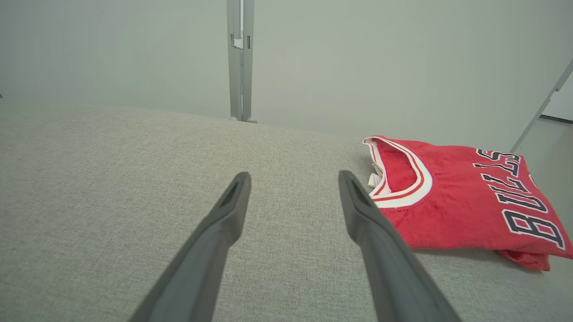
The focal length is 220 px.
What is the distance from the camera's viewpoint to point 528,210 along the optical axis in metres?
0.23

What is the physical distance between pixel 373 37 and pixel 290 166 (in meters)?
0.53

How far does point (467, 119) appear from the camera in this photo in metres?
0.73

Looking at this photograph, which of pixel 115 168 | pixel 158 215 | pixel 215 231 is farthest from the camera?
pixel 115 168

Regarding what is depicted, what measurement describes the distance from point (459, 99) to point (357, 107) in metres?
0.32

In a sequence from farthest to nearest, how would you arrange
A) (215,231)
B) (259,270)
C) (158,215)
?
(158,215) > (259,270) > (215,231)

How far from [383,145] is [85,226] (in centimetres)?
38.4

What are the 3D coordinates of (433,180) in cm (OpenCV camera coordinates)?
(18.0, 2.5, 26.9)

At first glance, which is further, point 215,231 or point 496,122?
point 496,122

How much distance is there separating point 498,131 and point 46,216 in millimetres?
1122

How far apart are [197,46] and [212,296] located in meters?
0.77

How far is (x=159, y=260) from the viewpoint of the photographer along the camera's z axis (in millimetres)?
193

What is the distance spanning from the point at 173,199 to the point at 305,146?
22.8 centimetres

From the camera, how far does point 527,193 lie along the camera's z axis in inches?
10.08

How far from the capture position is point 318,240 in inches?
8.99

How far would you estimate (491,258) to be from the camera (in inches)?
9.40

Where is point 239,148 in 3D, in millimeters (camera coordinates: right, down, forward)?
(-74, -19, 355)

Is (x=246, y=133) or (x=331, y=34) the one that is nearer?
(x=246, y=133)

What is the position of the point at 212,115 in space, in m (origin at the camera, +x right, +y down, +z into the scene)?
(-0.264, -0.163, 0.798)

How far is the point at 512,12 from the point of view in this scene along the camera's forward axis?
0.56 metres

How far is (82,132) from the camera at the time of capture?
34.6 centimetres

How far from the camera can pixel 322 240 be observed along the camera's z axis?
0.23 meters
